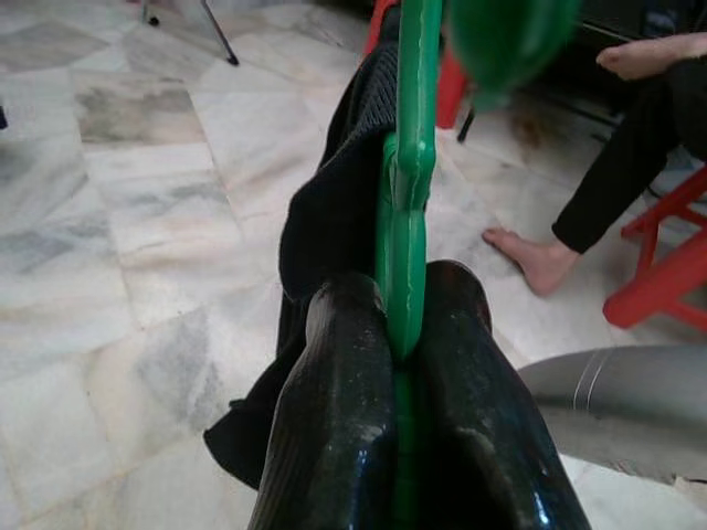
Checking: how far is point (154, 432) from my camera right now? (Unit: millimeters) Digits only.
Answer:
812
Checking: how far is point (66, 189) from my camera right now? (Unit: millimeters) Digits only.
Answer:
1086
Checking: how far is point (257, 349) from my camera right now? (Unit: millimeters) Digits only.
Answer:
917
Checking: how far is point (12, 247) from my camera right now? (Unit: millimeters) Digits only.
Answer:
985
